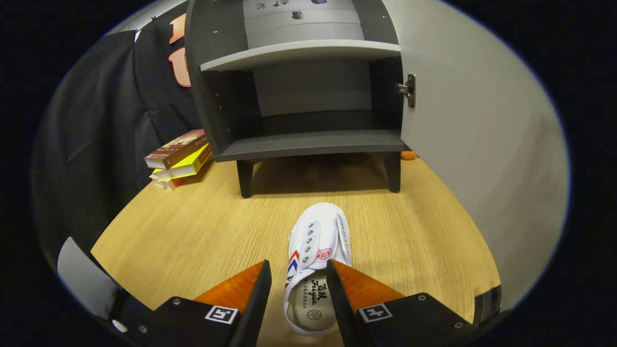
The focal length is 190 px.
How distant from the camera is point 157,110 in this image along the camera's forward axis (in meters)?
0.69

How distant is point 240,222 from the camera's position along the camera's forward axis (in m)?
0.32

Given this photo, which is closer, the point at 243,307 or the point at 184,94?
the point at 243,307

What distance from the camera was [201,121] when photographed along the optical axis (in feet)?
0.89

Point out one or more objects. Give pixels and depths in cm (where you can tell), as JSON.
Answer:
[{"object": "white canvas shoe", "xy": [317, 242]}, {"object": "dark grey shoe cabinet", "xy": [306, 143], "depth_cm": 32.3}, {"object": "wooden table", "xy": [187, 237], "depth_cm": 29.0}]

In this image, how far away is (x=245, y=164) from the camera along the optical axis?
0.36m

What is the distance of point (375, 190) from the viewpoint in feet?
1.21

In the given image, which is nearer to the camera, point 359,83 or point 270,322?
point 270,322

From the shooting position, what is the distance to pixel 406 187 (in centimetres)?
36.9

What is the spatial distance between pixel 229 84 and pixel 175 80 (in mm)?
642

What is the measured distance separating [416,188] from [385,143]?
0.518ft

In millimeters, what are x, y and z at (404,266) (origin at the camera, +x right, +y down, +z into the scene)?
(144, 150, 213)

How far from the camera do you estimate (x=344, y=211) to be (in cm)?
32.8

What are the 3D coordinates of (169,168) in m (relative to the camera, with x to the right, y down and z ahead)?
(-0.385, -0.025, 0.415)

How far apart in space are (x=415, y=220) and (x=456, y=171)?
168 millimetres

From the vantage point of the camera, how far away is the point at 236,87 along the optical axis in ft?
1.21

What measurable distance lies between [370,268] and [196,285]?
0.27m

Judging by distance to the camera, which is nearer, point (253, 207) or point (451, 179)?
point (451, 179)
